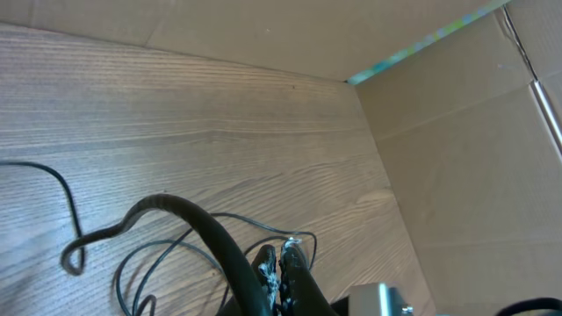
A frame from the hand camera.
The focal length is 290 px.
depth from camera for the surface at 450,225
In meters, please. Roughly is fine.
0.86 meters
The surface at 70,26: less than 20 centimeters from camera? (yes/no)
no
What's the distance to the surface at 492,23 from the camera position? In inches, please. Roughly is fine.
29 inches
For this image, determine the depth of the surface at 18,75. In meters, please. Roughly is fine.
0.34 meters
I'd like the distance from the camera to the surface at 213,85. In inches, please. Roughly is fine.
22 inches
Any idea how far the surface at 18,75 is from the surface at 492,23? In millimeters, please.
994 millimeters
